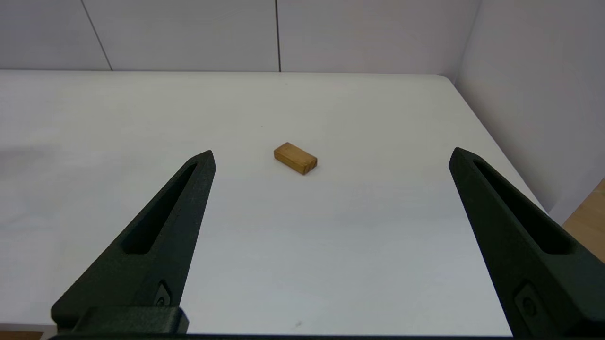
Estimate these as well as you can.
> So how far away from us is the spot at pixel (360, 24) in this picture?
589 millimeters
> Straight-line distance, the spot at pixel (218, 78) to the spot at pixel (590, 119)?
623 millimeters
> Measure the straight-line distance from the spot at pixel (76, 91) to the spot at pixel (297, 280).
631 millimeters
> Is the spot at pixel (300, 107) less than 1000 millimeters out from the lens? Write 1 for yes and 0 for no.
1
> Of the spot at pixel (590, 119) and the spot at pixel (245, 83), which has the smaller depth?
The spot at pixel (590, 119)
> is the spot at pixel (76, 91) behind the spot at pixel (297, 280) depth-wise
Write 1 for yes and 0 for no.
1
